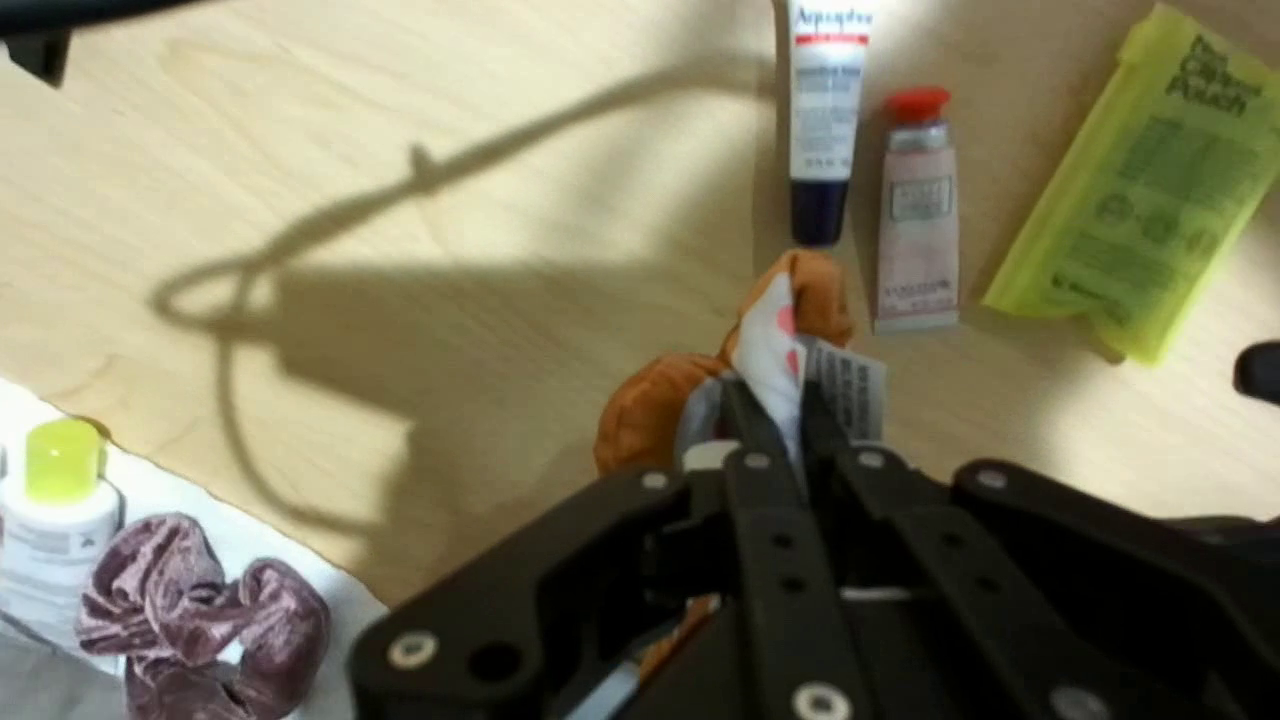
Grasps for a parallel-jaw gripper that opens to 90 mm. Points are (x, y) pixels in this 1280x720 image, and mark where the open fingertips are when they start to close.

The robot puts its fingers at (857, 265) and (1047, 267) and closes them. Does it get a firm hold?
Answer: No

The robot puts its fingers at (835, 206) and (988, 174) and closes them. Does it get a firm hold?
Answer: Yes

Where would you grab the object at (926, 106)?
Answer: [[840, 224], [983, 201]]

